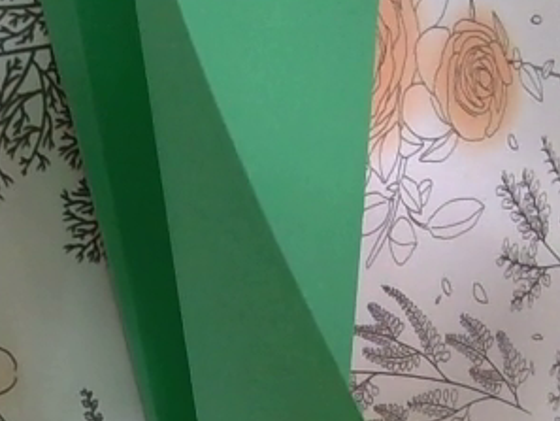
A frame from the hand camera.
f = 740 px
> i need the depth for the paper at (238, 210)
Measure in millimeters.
Depth: 82 mm.
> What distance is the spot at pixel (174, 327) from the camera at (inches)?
About 4.5 in from the camera.
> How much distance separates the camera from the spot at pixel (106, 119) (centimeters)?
It's about 10.8 cm away.
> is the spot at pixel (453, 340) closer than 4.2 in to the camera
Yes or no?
No.
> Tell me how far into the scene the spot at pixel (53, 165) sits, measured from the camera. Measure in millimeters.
Approximately 107 mm.
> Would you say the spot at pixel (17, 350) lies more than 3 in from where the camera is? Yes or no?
Yes.
